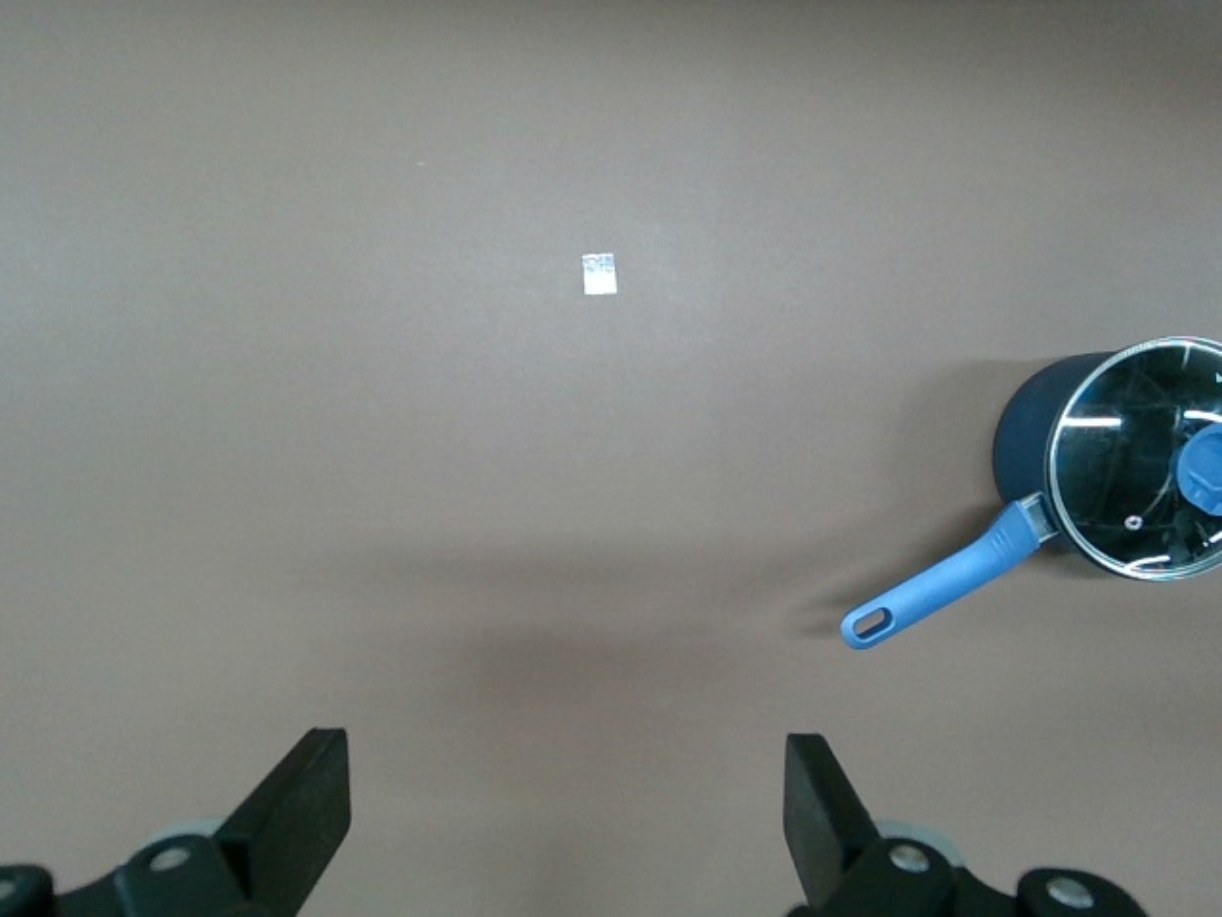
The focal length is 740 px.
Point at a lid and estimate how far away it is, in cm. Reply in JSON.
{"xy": [1135, 457], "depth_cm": 51.2}
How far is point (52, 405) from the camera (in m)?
0.58
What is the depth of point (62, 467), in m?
0.59
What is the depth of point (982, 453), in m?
0.60
